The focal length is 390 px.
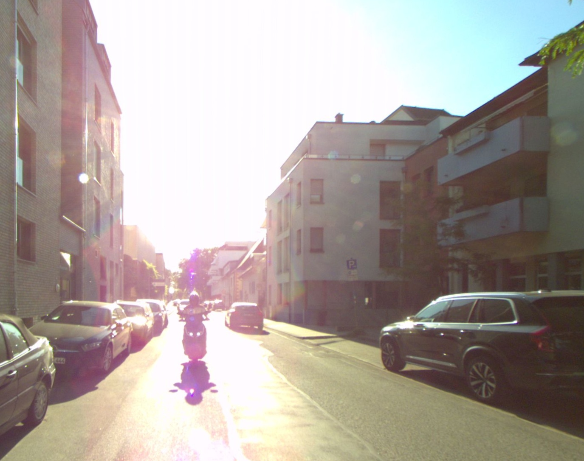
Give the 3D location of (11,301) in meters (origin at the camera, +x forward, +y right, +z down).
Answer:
(8.79, -7.48, 1.74)

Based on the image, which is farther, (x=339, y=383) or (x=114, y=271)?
(x=114, y=271)

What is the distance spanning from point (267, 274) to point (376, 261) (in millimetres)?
10336

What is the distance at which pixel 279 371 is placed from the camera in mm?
8920

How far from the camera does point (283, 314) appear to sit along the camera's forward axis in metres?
27.6

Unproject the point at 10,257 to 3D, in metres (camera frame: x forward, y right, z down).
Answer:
(8.98, -7.51, 0.56)

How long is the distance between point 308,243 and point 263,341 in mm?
9618

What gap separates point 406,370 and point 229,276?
60.4 meters

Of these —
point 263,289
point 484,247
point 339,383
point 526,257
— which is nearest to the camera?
point 339,383

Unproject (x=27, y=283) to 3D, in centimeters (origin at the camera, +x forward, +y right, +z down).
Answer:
(989, -776, 140)

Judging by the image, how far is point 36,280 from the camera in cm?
1052

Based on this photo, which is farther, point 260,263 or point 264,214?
point 260,263

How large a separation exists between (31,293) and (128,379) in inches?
219

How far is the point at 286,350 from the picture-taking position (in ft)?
42.8

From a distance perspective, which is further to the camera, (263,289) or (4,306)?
(263,289)

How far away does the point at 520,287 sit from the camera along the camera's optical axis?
62.4 feet

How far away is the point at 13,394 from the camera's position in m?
3.11

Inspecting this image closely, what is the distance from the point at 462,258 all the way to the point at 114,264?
18549 mm

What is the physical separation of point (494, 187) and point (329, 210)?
7.90 m

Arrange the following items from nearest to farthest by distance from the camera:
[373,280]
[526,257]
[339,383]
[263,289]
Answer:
1. [339,383]
2. [526,257]
3. [373,280]
4. [263,289]

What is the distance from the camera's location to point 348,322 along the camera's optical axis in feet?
80.1

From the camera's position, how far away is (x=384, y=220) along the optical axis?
25.9 m

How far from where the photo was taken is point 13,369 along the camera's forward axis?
333cm
